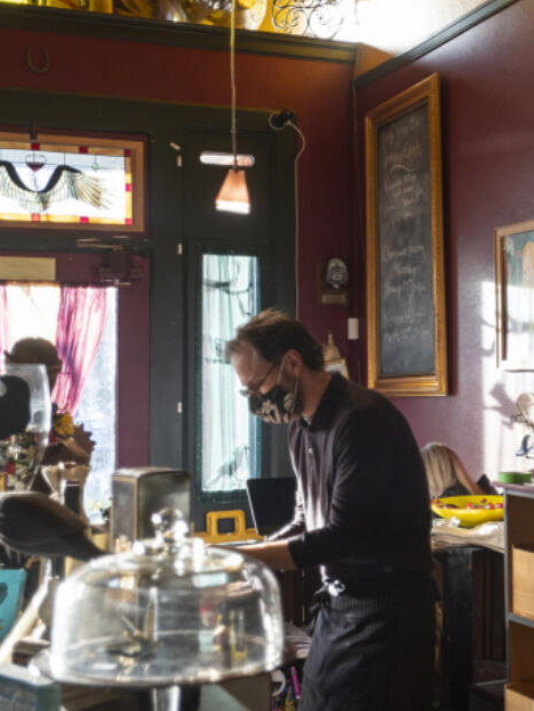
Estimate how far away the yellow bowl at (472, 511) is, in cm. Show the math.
Edge pixels: (432, 511), (504, 511)
Physical size ≈ 26.8 cm
Size in pixels = 504 − 432 = 72 px
Focal length ≈ 1150 px
Distance = focal length × physical size / size in pixels = 1150 × 26.8 / 72 = 428.1 cm
